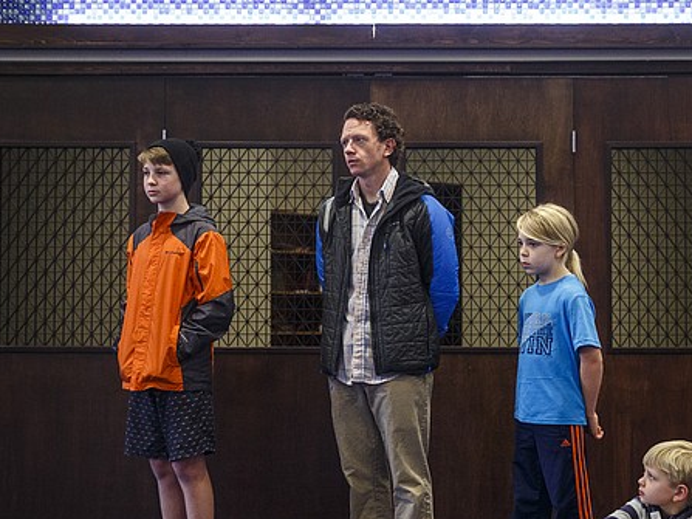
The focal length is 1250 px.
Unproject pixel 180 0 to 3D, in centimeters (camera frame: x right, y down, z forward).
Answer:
(-67, -105, 512)

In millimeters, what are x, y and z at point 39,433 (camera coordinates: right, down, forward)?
(-1222, 693, 5031)

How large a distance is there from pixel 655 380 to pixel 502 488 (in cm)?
75

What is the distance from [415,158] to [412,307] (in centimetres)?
143

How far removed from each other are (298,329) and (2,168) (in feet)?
4.47

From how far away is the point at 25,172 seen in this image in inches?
202

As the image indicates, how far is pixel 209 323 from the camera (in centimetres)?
378

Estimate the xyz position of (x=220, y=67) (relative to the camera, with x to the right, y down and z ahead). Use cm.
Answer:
(-50, -77, 503)

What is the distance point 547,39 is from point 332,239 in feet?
5.03

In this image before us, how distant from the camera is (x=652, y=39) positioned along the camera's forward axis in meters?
4.89

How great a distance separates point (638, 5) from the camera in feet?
16.6

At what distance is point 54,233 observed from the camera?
5.12m

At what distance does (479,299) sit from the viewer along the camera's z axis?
5.04 meters

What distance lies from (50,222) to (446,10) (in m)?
1.82

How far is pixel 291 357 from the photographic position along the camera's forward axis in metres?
5.00

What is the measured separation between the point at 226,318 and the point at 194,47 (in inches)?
61.4

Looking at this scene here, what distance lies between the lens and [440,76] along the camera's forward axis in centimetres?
501

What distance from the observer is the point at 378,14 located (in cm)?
509
